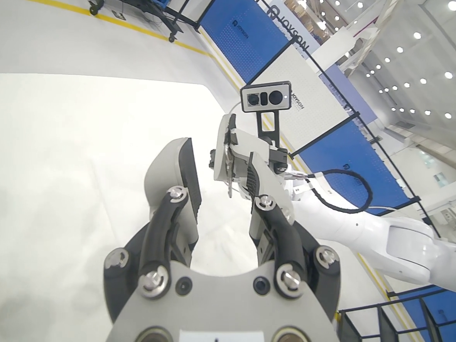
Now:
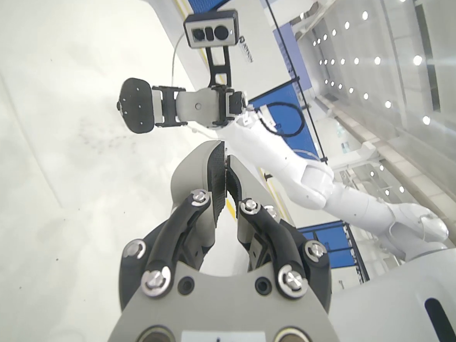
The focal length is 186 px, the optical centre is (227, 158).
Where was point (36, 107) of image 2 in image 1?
[115, 185]
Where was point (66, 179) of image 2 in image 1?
hidden
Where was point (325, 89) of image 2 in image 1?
[394, 117]
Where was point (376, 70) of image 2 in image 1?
[451, 85]
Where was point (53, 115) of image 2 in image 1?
[128, 190]
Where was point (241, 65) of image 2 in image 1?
[292, 113]
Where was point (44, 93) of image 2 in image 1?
[123, 173]
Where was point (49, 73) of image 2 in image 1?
[127, 157]
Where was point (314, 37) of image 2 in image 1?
[366, 70]
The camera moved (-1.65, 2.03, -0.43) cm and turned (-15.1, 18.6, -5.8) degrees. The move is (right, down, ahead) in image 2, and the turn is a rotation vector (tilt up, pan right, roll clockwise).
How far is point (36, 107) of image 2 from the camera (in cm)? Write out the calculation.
In image 1: (115, 185)
Lens distortion: too large to triangulate
Depth ~ 23.5 cm
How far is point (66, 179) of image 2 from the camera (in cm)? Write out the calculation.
In image 1: hidden, so can't triangulate
Depth ~ 24.8 cm
